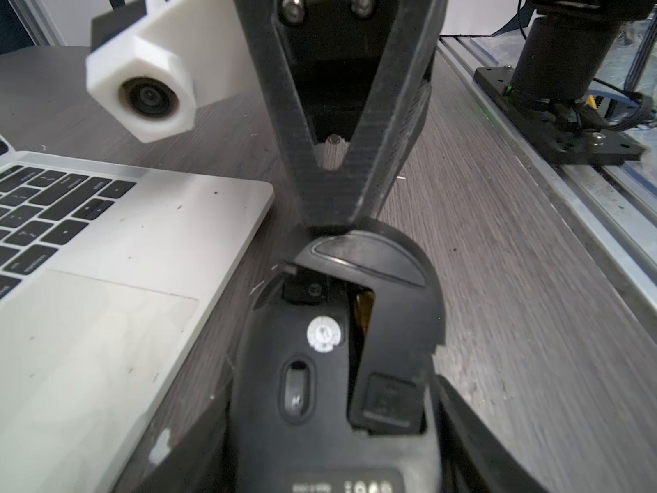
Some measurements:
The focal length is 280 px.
Find the real distance, not the image one, between pixel [8, 296] and the black mouse near [313, 405]. Measure in millimeters.
155mm

Is pixel [83, 454] located more distant from the camera compared to pixel [8, 296]?
no

What distance separates the black mouse near [313, 405] from the camera? Measure in millimeters.
Close to 71mm.

Tell me how far into the scene pixel [235, 230] sits, measured from the camera. Measure in millimeters.
Looks like 157mm.

Let me know the depth of pixel [173, 394]. Measure in millimeters.
Looks like 104mm.

For this image, determine the depth of pixel [542, 75]. Measure in millimeters.
Roughly 241mm.

Pixel [35, 74] and pixel [173, 394]: distance? Measure in millimeters.
Just about 499mm.

